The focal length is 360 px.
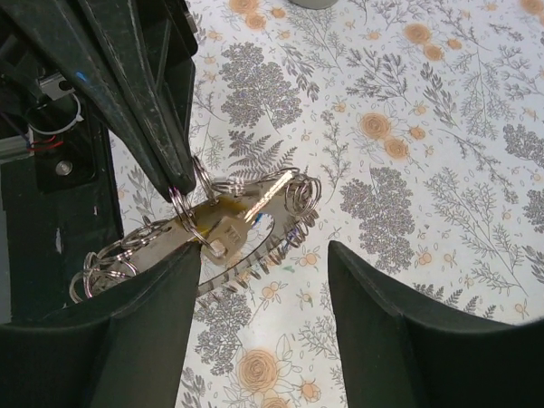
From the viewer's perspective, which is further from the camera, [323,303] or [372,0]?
[372,0]

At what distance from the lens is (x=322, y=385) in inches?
13.90

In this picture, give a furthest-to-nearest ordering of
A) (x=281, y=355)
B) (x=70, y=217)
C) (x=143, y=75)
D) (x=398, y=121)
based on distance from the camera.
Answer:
1. (x=398, y=121)
2. (x=70, y=217)
3. (x=281, y=355)
4. (x=143, y=75)

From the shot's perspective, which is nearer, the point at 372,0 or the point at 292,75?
the point at 292,75

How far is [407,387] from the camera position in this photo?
0.064 meters

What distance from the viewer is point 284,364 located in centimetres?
35.9

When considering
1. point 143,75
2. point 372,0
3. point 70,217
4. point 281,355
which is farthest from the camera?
point 372,0

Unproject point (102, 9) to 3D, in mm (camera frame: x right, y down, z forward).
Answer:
(-55, -63, 113)

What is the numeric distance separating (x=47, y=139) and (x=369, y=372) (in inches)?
18.77

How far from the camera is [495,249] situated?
411mm

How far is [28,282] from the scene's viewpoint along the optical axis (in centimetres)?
37.9

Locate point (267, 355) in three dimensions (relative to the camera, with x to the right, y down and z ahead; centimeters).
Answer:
(-0.5, 15.5, 36.2)

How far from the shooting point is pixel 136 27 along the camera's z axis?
0.117m

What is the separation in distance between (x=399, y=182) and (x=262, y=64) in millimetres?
247

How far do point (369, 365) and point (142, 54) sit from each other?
0.383ft

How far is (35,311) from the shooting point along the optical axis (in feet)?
1.209

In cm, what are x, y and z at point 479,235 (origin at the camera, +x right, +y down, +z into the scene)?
(24.2, 3.7, 41.6)

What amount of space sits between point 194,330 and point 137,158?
0.937 ft

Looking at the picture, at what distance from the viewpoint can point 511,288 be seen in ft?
1.295

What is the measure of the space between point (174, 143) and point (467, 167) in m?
0.428

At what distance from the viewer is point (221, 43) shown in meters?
0.507

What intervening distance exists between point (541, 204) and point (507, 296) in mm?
129
